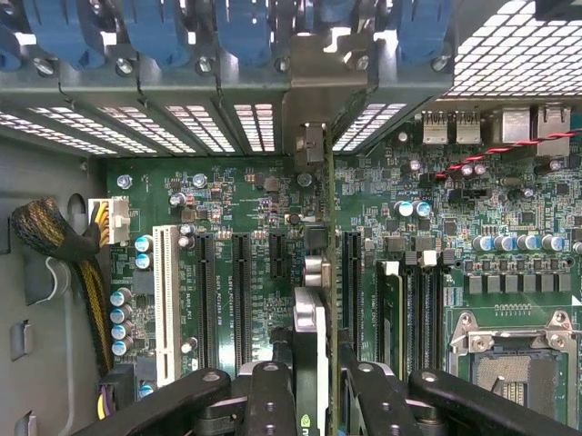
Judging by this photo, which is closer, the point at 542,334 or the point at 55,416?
the point at 55,416

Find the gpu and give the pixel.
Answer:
[312, 363]

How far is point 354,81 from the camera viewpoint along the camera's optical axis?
0.311 ft

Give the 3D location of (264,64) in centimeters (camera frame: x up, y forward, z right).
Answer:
(4.1, 9.1, -0.7)

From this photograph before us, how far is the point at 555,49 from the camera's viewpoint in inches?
4.61

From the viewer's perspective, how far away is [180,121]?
124 millimetres

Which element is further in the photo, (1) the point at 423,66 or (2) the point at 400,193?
(2) the point at 400,193

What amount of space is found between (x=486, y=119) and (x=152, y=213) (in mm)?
187

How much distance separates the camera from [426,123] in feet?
0.610

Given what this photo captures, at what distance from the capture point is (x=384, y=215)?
203mm

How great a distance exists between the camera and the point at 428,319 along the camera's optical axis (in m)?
0.203

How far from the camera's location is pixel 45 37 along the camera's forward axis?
0.259 ft

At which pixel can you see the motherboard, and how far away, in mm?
[255, 218], 201 mm

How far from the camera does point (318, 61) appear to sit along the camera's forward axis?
0.093 meters

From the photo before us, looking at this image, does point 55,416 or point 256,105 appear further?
point 55,416

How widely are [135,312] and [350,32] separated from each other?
0.178 metres

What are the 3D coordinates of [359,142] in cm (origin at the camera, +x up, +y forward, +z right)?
(3.8, 16.9, 3.3)

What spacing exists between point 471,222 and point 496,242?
0.017m

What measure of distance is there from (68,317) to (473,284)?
0.213 meters
